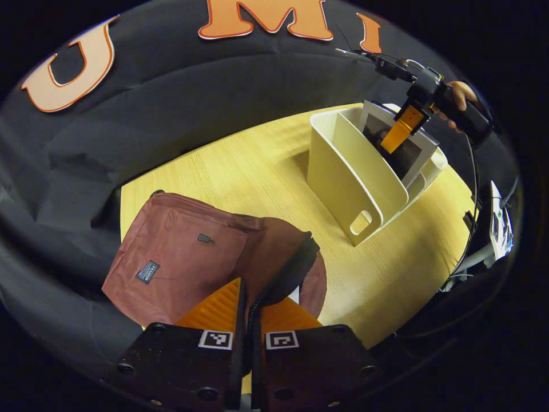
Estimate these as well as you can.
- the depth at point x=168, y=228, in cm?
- approximately 30 centimeters
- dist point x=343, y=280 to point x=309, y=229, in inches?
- approximately 6 inches
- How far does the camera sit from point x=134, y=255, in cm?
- approximately 27 centimeters
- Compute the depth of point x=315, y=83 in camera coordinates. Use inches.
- approximately 19 inches
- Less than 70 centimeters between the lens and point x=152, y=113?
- yes
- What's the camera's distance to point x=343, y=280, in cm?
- approximately 33 centimeters
